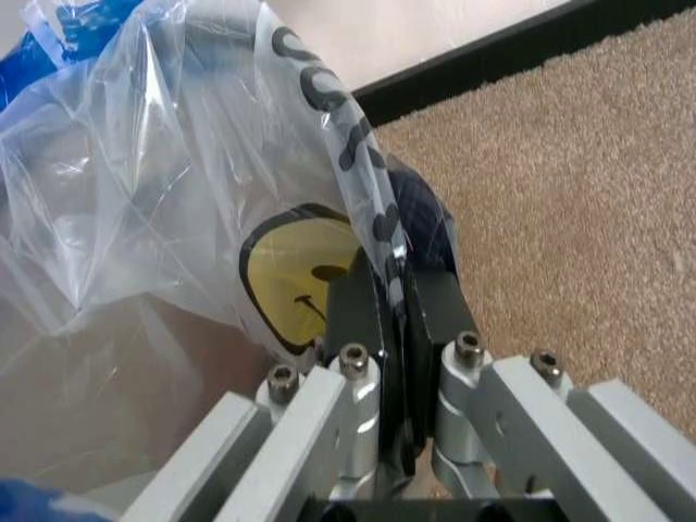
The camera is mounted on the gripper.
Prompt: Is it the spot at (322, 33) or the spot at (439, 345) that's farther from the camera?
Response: the spot at (322, 33)

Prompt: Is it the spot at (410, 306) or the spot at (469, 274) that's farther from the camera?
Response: the spot at (469, 274)

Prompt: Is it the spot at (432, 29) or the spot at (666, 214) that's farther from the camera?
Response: the spot at (432, 29)

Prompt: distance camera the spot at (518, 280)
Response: 35.9 cm

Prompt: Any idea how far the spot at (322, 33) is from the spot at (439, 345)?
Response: 37.9 cm

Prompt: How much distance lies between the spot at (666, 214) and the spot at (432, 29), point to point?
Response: 26.7 cm

